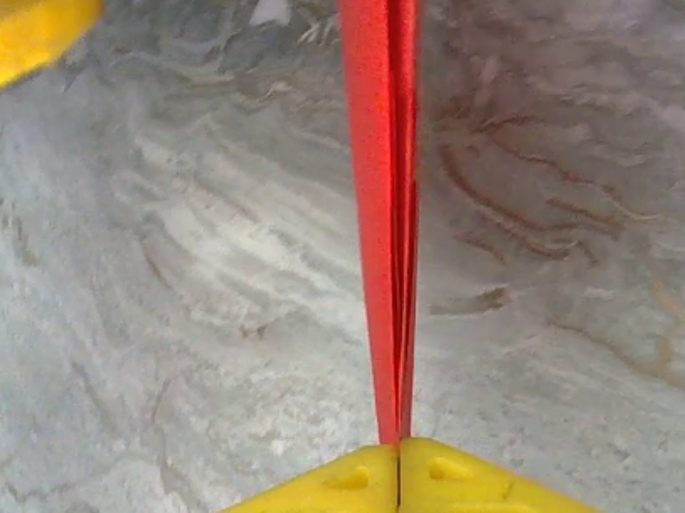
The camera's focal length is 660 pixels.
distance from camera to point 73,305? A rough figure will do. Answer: 12 inches.
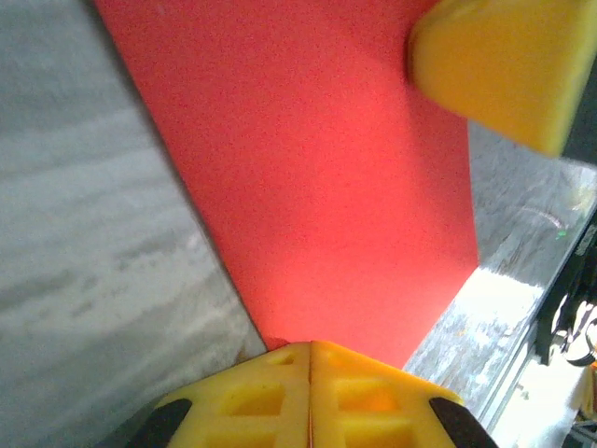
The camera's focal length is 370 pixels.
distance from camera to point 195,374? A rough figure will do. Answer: 3 inches.
